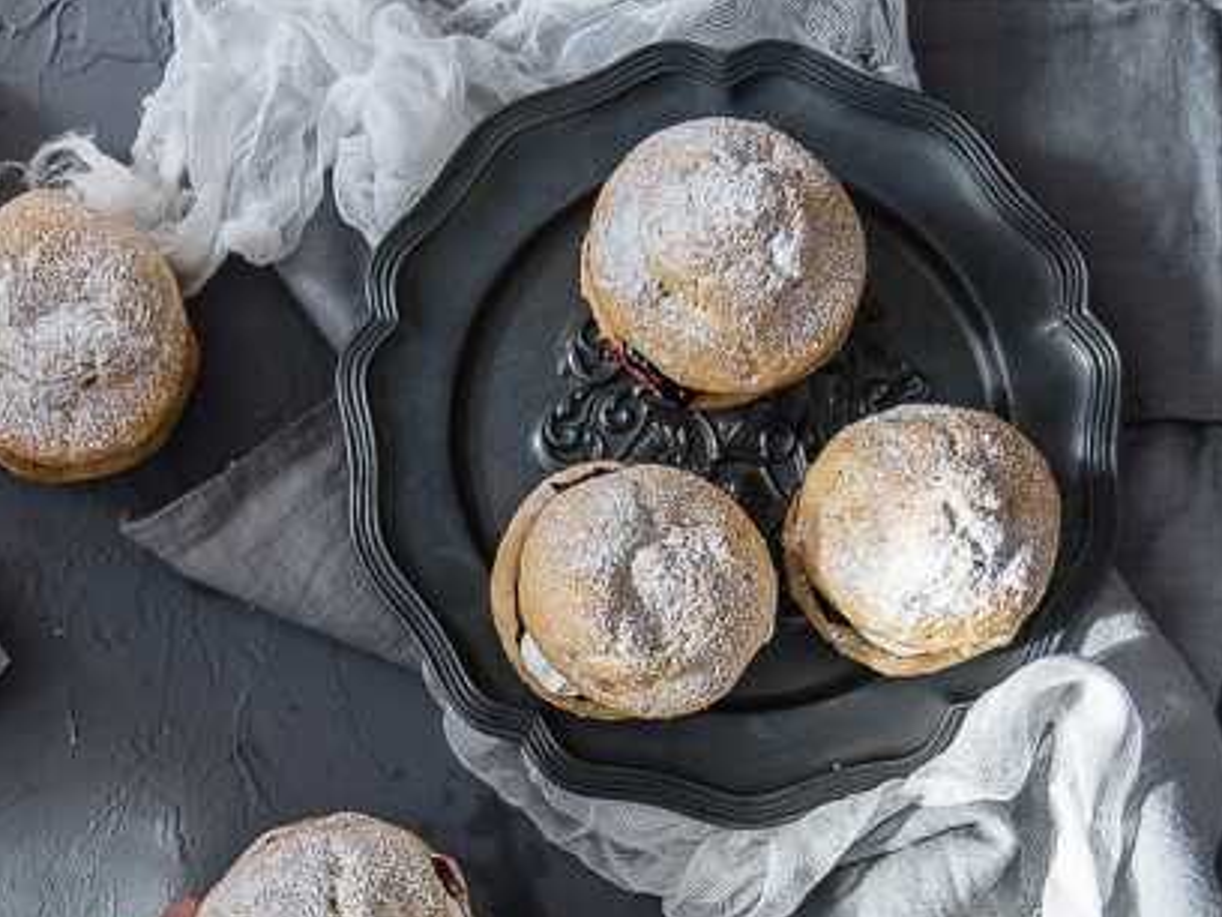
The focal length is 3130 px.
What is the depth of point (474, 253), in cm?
76.8
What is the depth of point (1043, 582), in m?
0.74
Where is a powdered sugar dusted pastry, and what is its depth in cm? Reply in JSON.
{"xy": [58, 340], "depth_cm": 75.1}
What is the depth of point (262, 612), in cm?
80.0
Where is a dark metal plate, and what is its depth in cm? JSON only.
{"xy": [555, 397], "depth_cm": 77.5}
